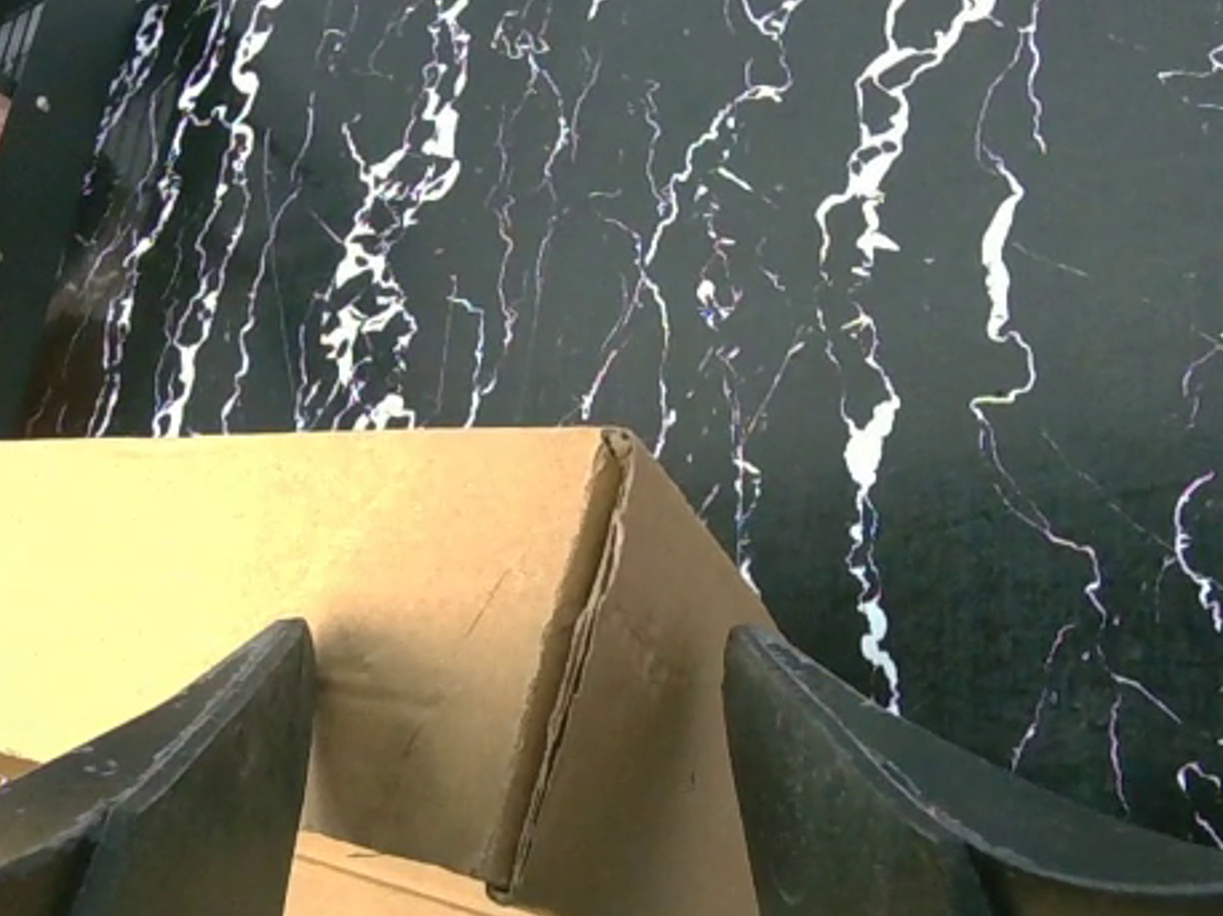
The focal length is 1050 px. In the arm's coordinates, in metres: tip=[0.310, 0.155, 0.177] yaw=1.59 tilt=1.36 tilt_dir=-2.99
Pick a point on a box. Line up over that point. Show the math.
Box: pixel (516, 596)
Spot straight below the gripper: (518, 649)
Offset right in the picture ~ 0.009 m
Offset up in the picture ~ 0.001 m
Picture right, in the arm's axes = (cos(yaw), sin(yaw)) = (cos(1.59), sin(1.59)) = (-0.019, 1.000)
Picture up, in the arm's axes = (-sin(yaw), cos(yaw)) = (-1.000, -0.019)
Move = offset right * picture right + offset up * picture up = 0.009 * (-0.019, 1.000) + 0.001 * (-1.000, -0.019) = (-0.001, 0.009) m
Target = tip + move = (0.310, 0.155) + (-0.001, 0.009) = (0.309, 0.164) m
Distance to move = sqrt((-0.001)**2 + 0.009**2) = 0.009 m
Lined up to begin with (within 0.02 m)? 0.009 < 0.02, so yes
